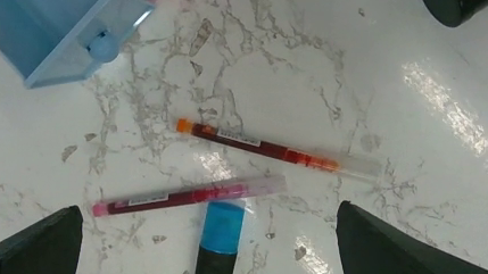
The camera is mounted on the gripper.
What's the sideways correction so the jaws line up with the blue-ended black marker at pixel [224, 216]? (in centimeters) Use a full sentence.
Measured left/right from the fingertips, the blue-ended black marker at pixel [224, 216] sits 1.0 centimeters right.
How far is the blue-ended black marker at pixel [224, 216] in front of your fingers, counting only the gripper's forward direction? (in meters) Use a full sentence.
The blue-ended black marker at pixel [224, 216] lies ahead of the gripper tips, along the gripper axis, by 0.085 meters.
